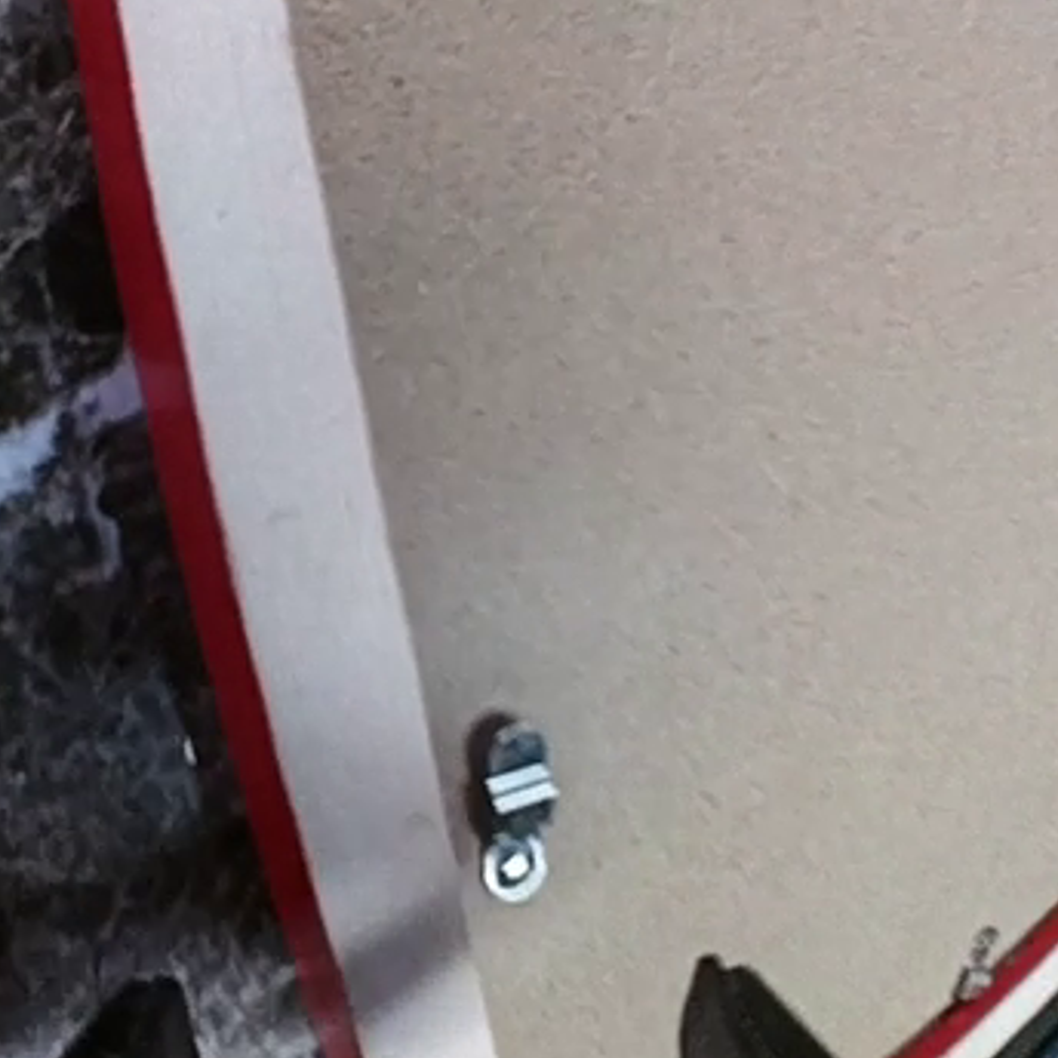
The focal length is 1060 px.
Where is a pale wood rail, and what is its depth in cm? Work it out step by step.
Location: (275, 499)
Endpoints: (160, 488), (371, 446)
Apparent span = √((371 - 160)² + (488 - 446)²) = 215 px
Actual span ≈ 2.2 cm
Distance = focal length × actual span / apparent span = 1060 × 2.2 / 215 = 10.8 cm
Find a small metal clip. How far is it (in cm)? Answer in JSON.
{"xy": [512, 816], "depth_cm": 12.8}
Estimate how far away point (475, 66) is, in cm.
11.5
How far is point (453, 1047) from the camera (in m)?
0.12
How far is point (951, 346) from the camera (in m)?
0.16
